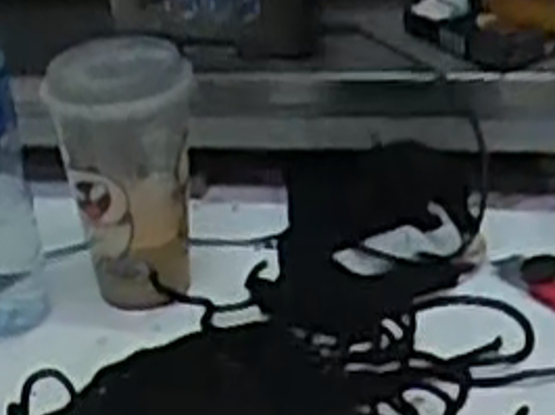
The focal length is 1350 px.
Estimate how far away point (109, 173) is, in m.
0.748
